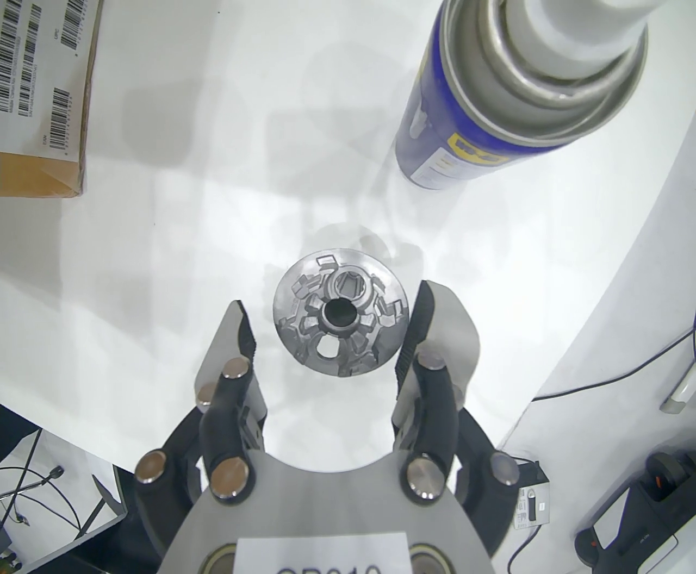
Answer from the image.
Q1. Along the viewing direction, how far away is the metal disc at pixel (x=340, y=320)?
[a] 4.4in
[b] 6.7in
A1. a

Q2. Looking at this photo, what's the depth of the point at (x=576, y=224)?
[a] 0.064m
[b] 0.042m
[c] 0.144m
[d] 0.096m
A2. c

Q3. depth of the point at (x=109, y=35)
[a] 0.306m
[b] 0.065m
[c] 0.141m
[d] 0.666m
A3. c

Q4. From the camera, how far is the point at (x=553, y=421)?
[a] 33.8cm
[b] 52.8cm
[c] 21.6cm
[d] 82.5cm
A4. d

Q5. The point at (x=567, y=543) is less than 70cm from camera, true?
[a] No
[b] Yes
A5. a

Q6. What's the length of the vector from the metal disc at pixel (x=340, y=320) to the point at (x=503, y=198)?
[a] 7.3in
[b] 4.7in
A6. b

